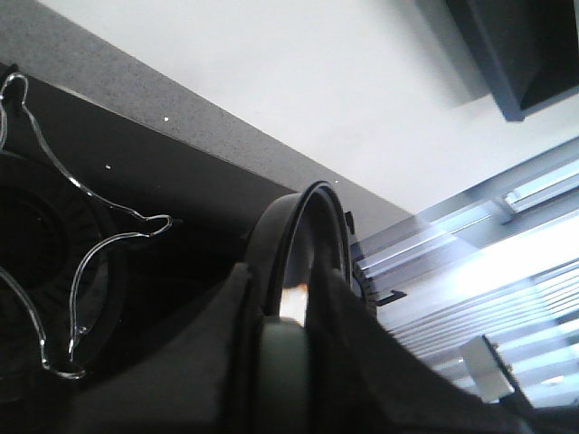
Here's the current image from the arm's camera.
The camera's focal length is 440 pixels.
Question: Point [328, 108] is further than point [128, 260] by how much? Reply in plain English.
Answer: Measured from the camera, point [328, 108] sits behind point [128, 260] by 322 millimetres.

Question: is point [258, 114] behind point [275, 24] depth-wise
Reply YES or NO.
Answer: YES

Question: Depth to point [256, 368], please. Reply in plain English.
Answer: Seen from the camera, point [256, 368] lies at a depth of 93 millimetres.

